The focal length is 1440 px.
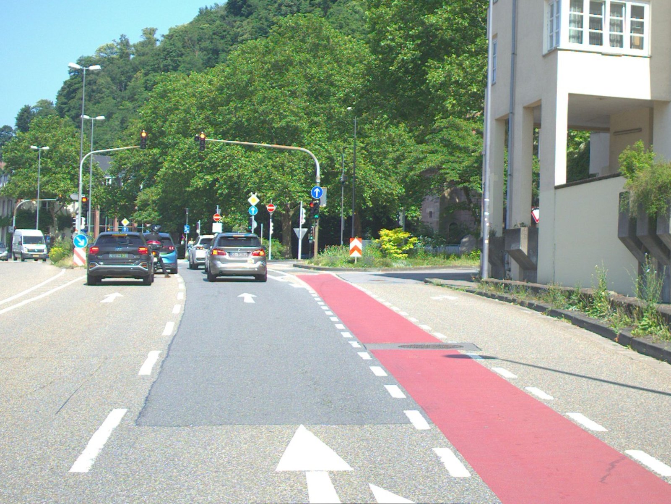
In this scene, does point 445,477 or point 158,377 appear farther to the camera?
point 158,377

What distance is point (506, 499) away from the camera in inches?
320

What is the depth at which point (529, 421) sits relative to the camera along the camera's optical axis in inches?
452

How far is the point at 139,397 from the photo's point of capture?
42.7 feet

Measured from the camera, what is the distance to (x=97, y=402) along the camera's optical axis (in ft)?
41.3

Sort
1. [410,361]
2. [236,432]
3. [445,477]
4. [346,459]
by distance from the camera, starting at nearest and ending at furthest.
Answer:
[445,477]
[346,459]
[236,432]
[410,361]

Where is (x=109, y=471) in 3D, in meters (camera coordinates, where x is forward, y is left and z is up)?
(9.02, 1.42, -1.36)

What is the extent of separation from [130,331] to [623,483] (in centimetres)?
1399

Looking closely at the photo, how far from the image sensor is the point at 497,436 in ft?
34.7

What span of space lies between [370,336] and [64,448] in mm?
11488

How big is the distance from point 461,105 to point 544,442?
6636cm

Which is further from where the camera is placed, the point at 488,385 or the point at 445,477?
the point at 488,385

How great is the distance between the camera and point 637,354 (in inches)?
735

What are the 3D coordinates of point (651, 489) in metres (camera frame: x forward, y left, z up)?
(8.38, -1.85, -1.38)

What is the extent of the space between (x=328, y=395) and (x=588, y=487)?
4.74 metres

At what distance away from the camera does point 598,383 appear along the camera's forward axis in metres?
14.7

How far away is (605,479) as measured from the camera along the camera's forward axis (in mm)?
8774

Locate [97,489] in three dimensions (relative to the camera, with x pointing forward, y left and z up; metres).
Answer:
(8.41, 1.39, -1.37)

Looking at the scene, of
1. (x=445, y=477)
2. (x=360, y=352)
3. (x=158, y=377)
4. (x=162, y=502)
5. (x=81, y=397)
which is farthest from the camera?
(x=360, y=352)

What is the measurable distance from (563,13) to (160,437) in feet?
106

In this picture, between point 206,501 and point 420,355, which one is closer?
point 206,501

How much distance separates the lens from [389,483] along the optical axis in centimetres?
870

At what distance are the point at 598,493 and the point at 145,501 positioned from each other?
261 cm
